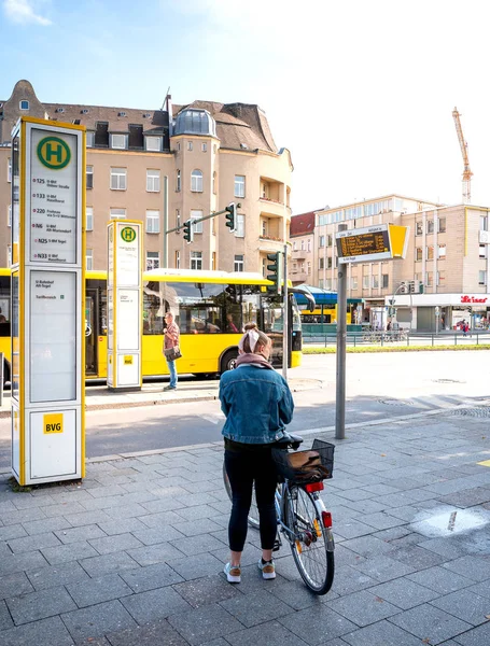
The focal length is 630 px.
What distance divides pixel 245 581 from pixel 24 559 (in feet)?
5.37

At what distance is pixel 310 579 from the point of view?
160 inches

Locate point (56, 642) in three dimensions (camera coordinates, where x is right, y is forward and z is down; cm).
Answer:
(-102, 339, 173)

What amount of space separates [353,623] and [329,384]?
13591 mm

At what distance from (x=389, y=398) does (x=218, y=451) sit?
700 cm

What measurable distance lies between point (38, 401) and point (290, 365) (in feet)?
43.4

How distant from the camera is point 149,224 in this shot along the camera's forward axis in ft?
157

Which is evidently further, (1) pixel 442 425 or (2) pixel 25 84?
(2) pixel 25 84

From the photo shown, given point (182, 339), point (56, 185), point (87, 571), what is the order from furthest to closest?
1. point (182, 339)
2. point (56, 185)
3. point (87, 571)

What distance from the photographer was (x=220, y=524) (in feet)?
17.5

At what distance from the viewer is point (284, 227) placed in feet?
172

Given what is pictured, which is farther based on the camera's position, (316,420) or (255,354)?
(316,420)

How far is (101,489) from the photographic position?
640 cm

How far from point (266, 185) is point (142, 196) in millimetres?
10658

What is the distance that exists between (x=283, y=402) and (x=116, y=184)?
151ft

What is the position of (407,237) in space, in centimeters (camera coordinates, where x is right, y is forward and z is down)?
(219, 841, -115)

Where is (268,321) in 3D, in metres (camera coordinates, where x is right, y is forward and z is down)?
(0.71, 18.75, -0.05)

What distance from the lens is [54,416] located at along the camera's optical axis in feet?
21.1

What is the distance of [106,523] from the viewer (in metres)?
5.33

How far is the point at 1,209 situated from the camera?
1780 inches

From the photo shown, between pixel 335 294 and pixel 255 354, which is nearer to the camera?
pixel 255 354

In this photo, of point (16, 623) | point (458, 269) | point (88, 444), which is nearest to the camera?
point (16, 623)

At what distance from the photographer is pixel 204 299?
17.8m
